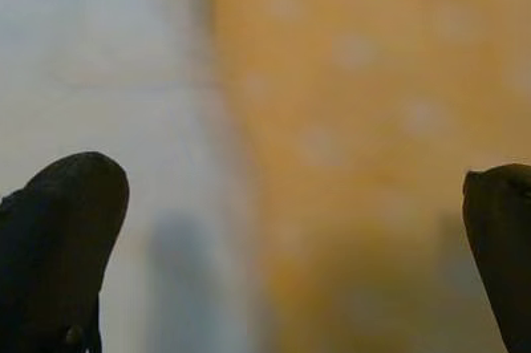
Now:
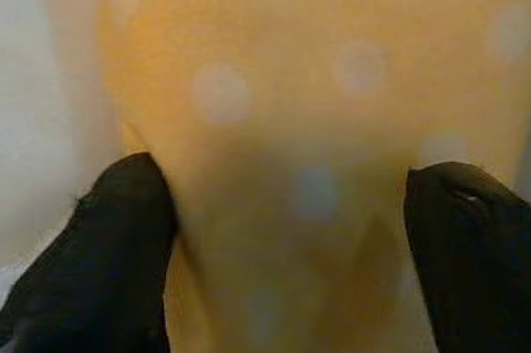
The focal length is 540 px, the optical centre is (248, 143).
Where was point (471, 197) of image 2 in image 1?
on the gripper
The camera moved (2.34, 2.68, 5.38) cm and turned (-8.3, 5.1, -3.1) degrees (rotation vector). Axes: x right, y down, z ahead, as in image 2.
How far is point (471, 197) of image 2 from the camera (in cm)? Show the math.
Same point in image 1: it moves with the camera, so can't triangulate
Depth ≈ 8.1 cm
